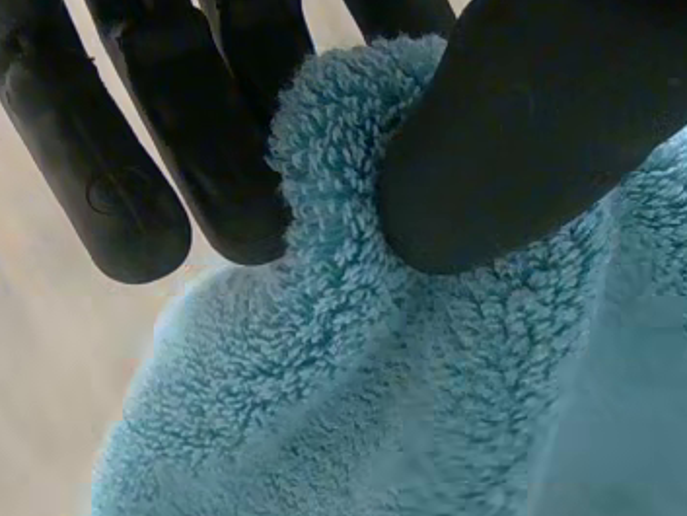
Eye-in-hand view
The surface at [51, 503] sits 57.9cm from the camera.
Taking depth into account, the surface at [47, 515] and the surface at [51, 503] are 0.9cm apart.
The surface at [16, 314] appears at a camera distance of 59.3cm.
